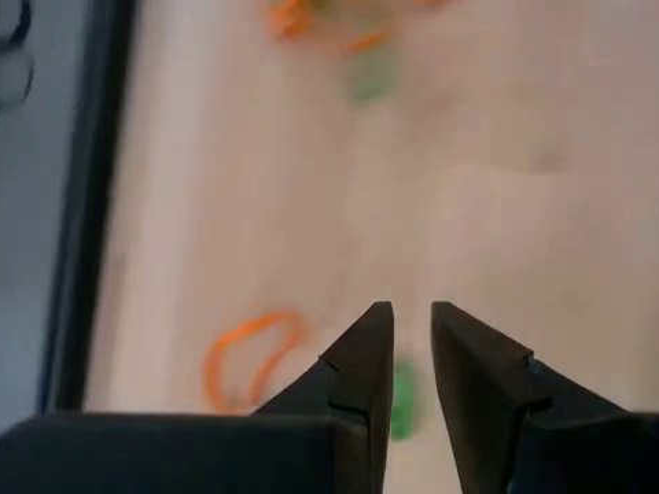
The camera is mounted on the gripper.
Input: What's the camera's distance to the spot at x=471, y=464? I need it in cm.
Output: 7.7 cm
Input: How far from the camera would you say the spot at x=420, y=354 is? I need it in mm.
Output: 200 mm
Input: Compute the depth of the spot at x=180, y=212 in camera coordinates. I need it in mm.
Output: 269 mm
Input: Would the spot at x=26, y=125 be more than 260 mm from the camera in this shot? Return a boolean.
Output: true
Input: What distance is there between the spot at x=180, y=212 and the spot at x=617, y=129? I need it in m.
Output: 0.226 m
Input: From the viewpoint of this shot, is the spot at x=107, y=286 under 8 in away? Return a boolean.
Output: false
